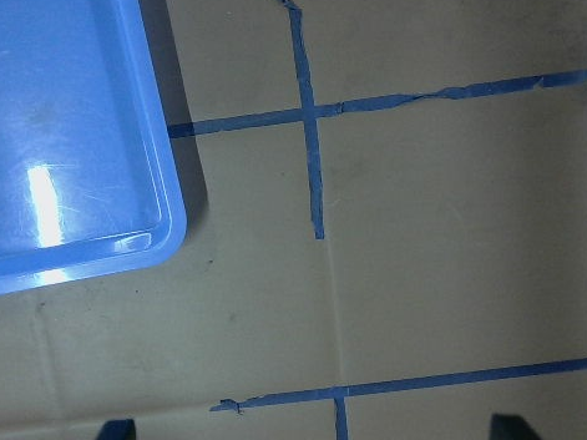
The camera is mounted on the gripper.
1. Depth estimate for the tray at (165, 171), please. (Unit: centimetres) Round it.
43 centimetres.
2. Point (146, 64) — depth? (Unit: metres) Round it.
Depth: 0.42 metres.
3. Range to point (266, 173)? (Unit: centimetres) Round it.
About 46 centimetres.
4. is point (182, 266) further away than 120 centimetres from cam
No
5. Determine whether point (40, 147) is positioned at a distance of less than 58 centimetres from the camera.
Yes
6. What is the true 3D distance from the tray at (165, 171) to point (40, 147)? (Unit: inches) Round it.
They're about 4 inches apart.
